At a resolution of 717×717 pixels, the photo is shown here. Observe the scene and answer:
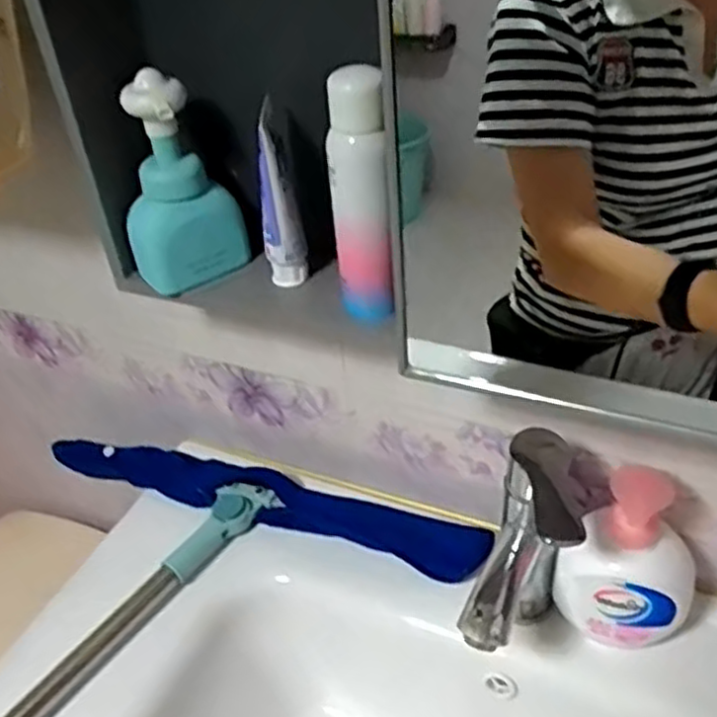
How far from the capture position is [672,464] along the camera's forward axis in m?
0.577

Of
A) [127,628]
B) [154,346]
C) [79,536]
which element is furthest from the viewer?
[79,536]

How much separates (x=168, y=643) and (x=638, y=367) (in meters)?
0.629

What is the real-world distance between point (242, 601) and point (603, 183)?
55.9 centimetres

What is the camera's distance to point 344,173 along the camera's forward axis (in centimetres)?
46.8

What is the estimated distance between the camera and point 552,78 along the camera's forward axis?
75.7 centimetres

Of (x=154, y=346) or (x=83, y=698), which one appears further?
(x=154, y=346)

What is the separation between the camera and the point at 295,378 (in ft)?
2.283

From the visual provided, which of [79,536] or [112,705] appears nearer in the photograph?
[112,705]

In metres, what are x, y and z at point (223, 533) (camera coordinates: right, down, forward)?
(-0.128, 0.167, 0.708)

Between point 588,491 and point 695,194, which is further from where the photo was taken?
point 695,194

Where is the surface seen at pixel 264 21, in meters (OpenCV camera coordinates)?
(-0.088, -0.313, 0.691)

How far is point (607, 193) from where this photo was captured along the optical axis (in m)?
0.798

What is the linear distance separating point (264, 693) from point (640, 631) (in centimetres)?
33.3

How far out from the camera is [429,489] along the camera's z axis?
710 mm

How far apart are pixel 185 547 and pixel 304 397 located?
0.178 m

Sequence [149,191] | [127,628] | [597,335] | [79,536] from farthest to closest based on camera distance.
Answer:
[79,536], [597,335], [127,628], [149,191]

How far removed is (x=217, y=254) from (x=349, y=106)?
0.599 feet

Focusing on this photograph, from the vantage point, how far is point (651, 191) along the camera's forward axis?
31.77 inches

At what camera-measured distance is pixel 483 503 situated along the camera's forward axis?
69.5cm

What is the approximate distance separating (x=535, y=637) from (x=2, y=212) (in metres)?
0.587

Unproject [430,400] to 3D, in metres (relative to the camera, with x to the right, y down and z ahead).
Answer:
(0.061, 0.036, 0.639)

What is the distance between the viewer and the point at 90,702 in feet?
1.997
